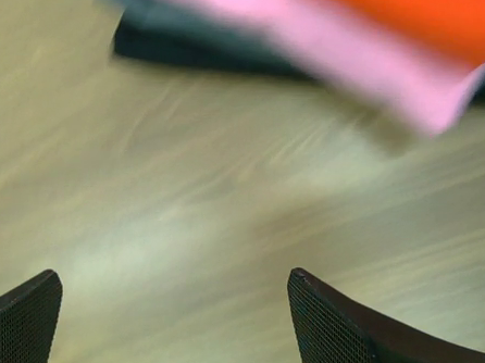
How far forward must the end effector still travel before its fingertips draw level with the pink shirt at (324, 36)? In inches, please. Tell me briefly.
5.0 inches more.
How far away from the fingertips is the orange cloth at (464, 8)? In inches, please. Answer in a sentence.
The fingertips are 6.8 inches from the orange cloth at (464, 8).
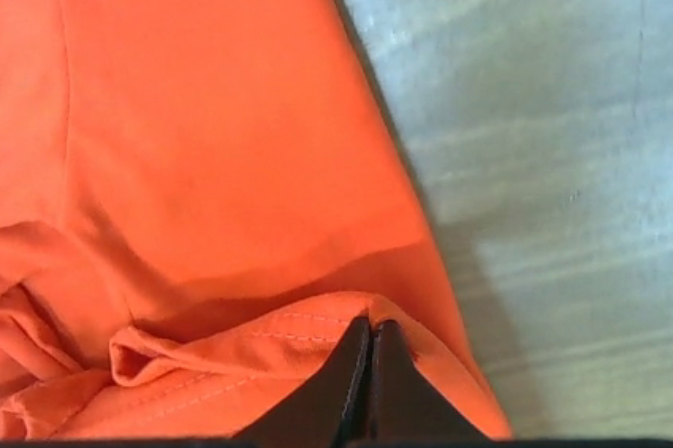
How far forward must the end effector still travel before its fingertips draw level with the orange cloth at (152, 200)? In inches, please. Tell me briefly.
1.9 inches more.
